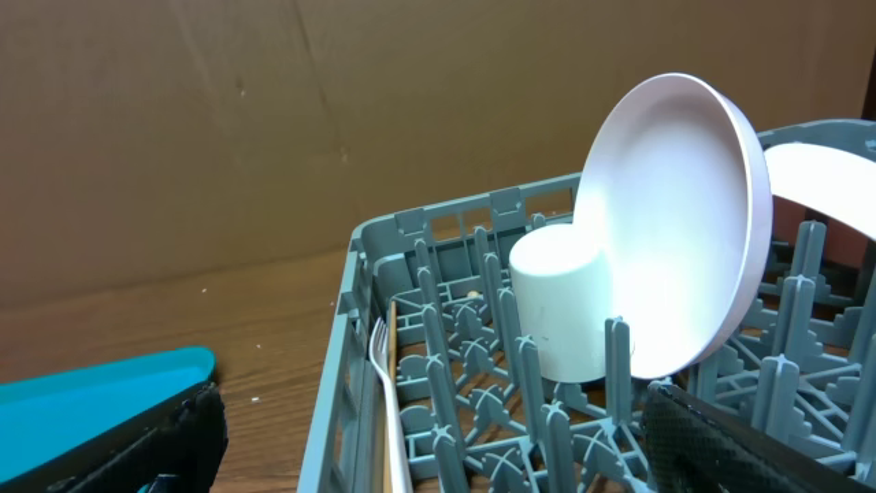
**sideways + vertical offset from gripper axis to the fork
[A] right 2cm, up 16cm
[B] right 2cm, down 16cm
[C] left 2cm, down 16cm
[D] left 2cm, up 16cm**
C

**Estimate the camera's range to the thin wooden stick.
[A] 41cm
[B] 74cm**
A

**How far from the camera would you say the small white cup is?
[A] 26cm
[B] 44cm**
A

**How far do the fingertips need to slide left or right to match up with the thin wooden stick?
[A] right 4cm
[B] left 4cm**
B

